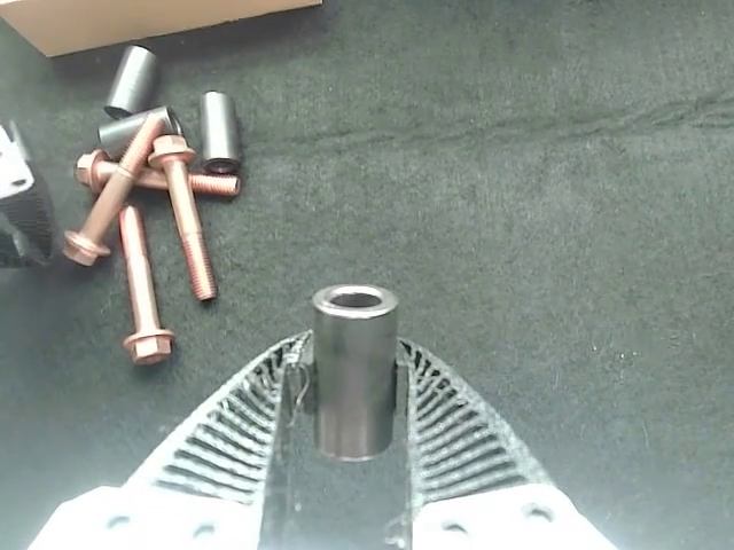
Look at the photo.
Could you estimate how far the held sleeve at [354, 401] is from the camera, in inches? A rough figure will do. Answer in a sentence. From the viewpoint of this photo, the held sleeve at [354, 401] is 5 inches away.
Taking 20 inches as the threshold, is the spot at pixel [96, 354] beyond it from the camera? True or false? False
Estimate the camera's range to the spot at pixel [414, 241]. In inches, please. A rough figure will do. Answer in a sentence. The range from the camera to the spot at pixel [414, 241] is 9 inches.
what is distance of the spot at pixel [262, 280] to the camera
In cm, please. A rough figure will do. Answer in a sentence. The spot at pixel [262, 280] is at a depth of 24 centimetres.
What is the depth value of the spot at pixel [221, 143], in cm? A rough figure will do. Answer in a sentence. The estimated depth of the spot at pixel [221, 143] from the camera is 25 centimetres.
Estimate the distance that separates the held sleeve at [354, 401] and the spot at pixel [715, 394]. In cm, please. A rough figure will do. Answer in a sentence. The segment joining the held sleeve at [354, 401] and the spot at pixel [715, 394] has a length of 17 centimetres.
